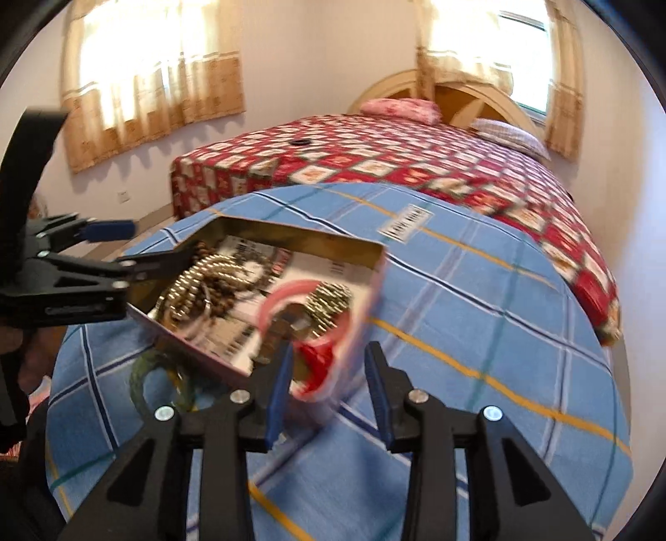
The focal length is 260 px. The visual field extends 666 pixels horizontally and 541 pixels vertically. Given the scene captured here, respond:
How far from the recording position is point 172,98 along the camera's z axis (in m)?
1.21

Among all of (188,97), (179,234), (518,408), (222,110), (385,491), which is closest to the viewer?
(385,491)

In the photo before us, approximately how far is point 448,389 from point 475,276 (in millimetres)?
137

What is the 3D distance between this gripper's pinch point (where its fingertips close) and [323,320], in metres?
0.07

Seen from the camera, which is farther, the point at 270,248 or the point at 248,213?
the point at 248,213

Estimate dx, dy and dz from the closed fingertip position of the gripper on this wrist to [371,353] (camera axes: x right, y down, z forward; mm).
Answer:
(18, -7, -26)

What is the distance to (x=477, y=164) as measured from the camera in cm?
67.1

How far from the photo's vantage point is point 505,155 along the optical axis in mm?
949

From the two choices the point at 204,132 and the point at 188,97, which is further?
the point at 204,132

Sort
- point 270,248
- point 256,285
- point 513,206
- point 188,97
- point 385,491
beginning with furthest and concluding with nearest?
1. point 188,97
2. point 513,206
3. point 270,248
4. point 256,285
5. point 385,491

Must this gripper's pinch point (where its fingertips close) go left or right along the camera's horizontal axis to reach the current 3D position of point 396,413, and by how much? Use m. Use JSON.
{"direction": "right", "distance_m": 0.021}

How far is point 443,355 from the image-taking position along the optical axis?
0.17 metres

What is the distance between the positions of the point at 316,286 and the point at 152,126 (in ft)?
6.23

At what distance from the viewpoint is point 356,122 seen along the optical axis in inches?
53.07

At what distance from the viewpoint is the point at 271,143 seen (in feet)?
2.71

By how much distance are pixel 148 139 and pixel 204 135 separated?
0.51 m

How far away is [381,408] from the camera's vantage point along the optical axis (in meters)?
0.08

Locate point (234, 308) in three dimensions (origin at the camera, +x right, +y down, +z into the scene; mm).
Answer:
(-83, 22, 222)

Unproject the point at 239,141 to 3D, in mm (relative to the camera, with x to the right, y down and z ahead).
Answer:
(-372, -617, 936)

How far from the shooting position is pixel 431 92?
153.9 cm

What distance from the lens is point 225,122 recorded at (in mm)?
1726

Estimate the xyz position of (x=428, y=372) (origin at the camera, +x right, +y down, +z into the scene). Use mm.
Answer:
(75, 64, 166)

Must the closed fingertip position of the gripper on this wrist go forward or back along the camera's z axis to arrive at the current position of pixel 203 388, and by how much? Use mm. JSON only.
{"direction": "forward", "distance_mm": 32}

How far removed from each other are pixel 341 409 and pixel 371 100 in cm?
214.9

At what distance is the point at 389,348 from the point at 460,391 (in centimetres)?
6.5

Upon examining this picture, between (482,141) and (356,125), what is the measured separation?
810mm

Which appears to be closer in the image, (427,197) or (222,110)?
(427,197)
